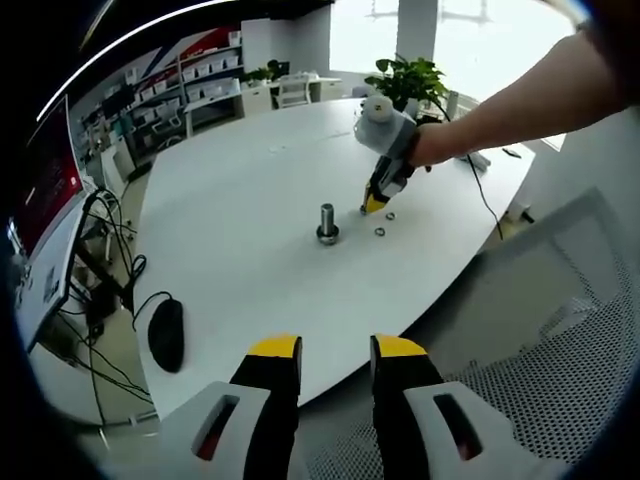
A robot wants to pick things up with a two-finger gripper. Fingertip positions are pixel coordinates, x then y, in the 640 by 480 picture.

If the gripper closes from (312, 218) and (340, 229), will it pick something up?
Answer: Yes

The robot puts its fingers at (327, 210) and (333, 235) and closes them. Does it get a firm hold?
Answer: Yes

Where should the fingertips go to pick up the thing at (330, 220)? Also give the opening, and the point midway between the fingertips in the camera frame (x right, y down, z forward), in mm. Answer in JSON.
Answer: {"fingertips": [[312, 218], [342, 228]], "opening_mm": 52, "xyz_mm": [-6, -29, 325]}

